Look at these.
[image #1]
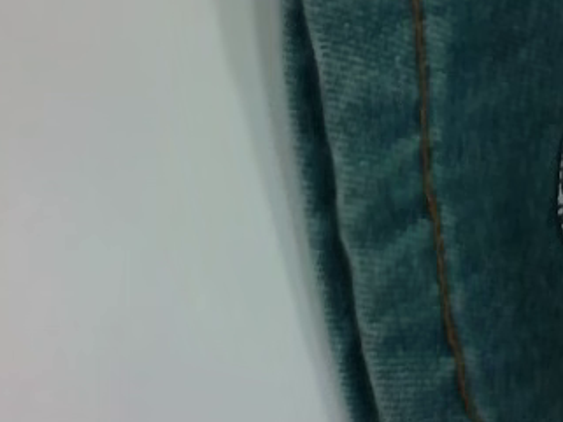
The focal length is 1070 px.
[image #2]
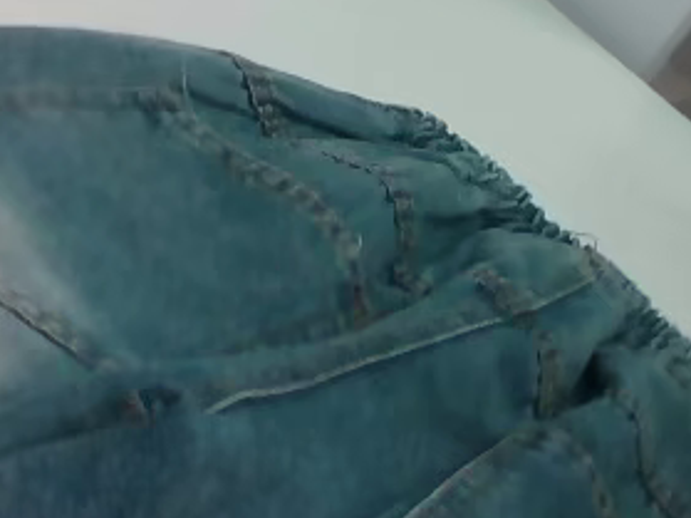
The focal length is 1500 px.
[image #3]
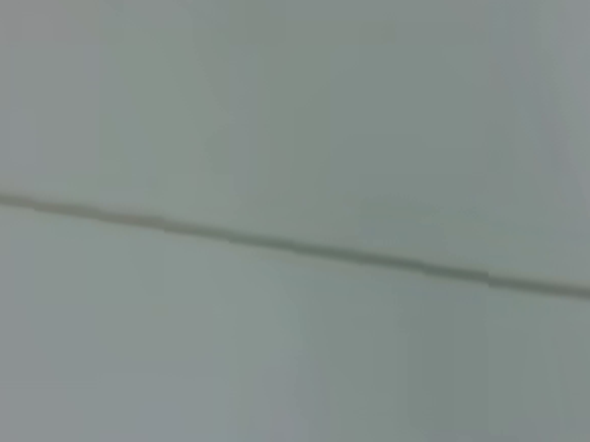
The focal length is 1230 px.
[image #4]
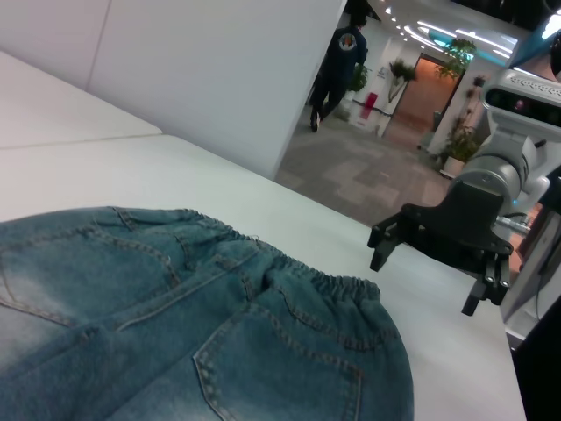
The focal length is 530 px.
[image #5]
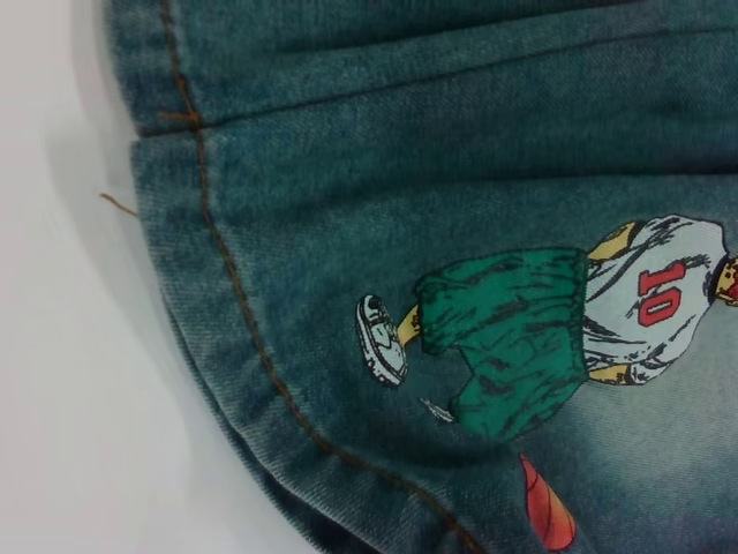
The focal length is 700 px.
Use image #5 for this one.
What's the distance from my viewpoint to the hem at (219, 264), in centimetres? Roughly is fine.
17 centimeters.
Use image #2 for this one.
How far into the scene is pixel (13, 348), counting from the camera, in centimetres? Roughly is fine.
34 centimeters.
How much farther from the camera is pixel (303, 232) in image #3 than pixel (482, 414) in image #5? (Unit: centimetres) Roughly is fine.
16 centimeters.
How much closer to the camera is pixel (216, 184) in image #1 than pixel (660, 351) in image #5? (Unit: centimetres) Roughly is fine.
10 centimeters.
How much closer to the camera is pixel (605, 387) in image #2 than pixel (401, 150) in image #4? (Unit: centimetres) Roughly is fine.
553 centimeters.
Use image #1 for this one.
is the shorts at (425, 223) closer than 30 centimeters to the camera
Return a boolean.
True
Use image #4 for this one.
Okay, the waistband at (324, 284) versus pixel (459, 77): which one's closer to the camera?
The waistband at (324, 284).
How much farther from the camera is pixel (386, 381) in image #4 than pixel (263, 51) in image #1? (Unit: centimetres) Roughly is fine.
25 centimeters.
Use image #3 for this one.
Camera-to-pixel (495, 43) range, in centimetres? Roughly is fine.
46 centimeters.
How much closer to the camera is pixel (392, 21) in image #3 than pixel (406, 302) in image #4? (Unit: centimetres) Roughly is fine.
17 centimeters.
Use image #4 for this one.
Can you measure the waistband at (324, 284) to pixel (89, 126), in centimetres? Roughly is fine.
47 centimeters.
